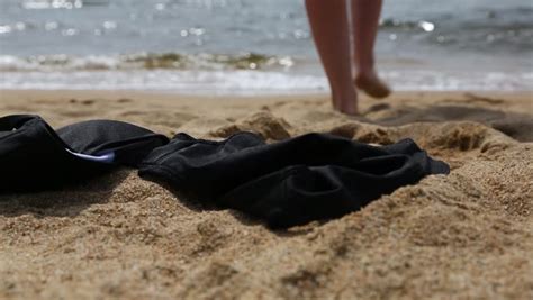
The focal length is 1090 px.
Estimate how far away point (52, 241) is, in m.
1.287
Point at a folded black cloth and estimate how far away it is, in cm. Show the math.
Position in the image: (288, 173)
Edge pixels: (139, 171), (445, 173)
Size in pixels = sqrt((445 - 139)^2 + (173 - 171)^2) = 306 px
True size: about 38.0 cm
Distance = focal length * true size / size in pixels = 1090 * 38.0 / 306 = 135.4 cm
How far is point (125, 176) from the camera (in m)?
1.447
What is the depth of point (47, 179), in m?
1.405
